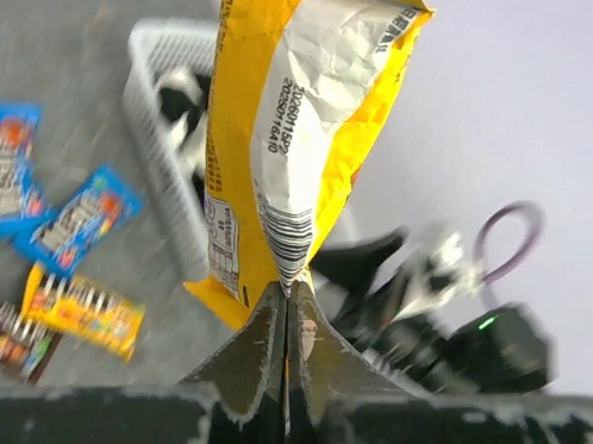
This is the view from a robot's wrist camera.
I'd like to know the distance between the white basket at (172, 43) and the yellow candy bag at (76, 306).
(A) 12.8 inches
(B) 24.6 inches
A
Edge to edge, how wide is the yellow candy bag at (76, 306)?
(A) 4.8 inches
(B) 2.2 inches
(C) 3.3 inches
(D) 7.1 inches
B
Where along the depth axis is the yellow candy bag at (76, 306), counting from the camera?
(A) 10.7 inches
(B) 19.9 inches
B
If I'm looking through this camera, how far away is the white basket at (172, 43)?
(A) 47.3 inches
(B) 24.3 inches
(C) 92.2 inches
B
